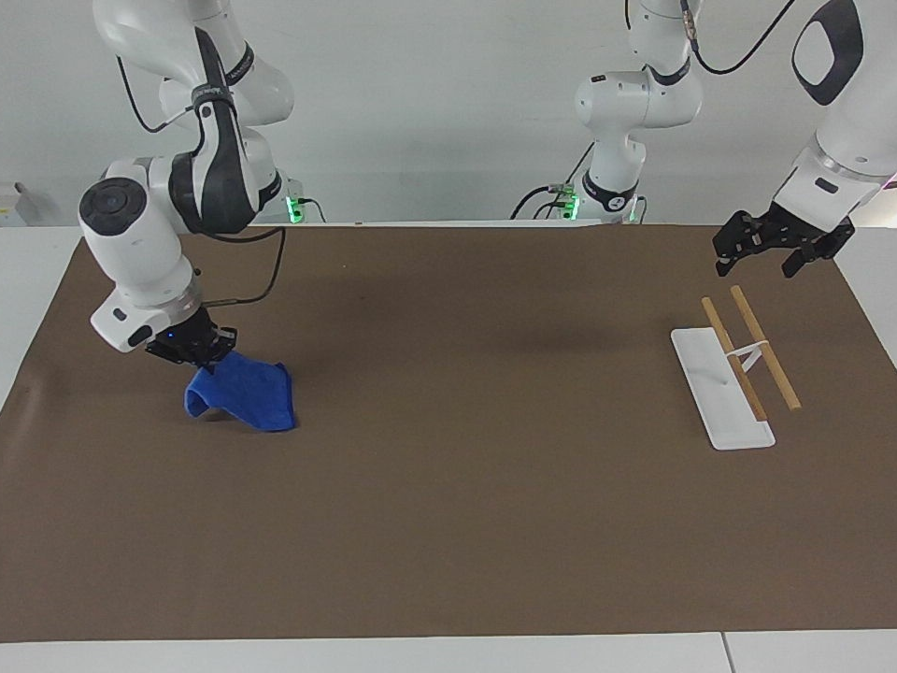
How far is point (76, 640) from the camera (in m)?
0.772
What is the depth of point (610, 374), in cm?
103.4
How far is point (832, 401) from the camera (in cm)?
101.4
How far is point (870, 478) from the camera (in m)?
0.930
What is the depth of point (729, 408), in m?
0.990
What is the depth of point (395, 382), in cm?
101.5
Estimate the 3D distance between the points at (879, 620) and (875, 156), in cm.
66.1
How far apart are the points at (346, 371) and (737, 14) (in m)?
1.417
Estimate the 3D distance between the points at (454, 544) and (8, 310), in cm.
94.0
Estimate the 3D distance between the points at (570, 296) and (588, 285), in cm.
5.0
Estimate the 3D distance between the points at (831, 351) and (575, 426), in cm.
53.0
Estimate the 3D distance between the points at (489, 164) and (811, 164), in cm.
137.9
